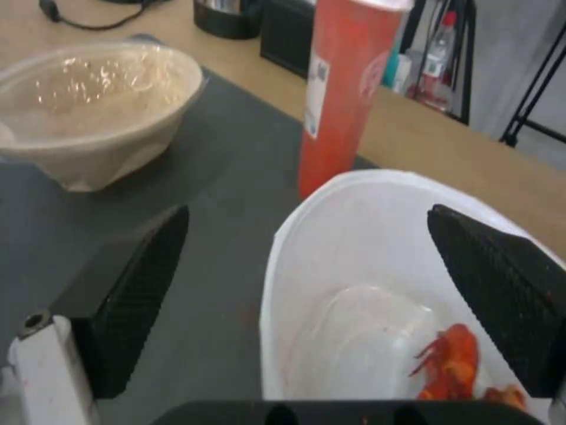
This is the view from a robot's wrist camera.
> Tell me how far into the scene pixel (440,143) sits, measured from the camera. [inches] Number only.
20.5
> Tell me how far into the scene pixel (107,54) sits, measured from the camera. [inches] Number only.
13.1
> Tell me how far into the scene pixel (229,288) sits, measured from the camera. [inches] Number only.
10.0
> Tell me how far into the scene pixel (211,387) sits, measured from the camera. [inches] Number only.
8.0
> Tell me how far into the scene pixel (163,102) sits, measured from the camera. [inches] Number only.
13.6
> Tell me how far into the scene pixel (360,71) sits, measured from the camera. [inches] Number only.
9.4
